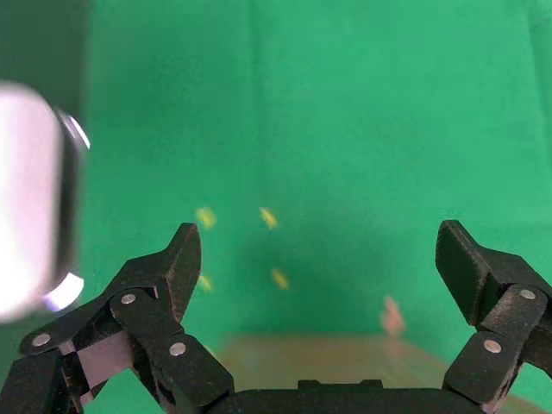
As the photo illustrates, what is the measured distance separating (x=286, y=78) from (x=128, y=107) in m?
0.169

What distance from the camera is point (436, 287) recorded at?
14.78 inches

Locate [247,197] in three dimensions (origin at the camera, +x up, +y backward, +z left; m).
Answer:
(0.009, -0.390, 0.028)

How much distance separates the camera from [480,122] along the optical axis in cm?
39.9

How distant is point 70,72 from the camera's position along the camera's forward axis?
1.349ft

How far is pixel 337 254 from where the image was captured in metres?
0.381

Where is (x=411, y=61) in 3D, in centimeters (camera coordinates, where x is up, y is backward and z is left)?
(16.1, -40.9, -15.1)

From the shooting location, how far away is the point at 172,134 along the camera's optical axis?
1.308 feet

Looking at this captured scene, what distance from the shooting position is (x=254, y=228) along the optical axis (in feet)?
1.265

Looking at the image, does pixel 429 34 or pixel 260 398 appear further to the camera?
pixel 429 34

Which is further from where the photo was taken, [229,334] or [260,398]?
[229,334]

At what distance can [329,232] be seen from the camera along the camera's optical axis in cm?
38.5

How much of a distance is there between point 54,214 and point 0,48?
19.3 centimetres

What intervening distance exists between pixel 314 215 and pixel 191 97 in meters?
0.180

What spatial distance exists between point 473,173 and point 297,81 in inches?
8.37

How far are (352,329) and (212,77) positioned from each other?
0.301 meters

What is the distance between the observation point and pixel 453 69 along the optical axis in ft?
1.337

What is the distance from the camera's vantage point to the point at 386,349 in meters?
0.365

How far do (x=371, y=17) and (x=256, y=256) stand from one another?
0.963ft

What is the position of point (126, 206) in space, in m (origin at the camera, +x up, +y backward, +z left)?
(0.000, -0.388, 0.151)

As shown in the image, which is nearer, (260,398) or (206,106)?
(260,398)
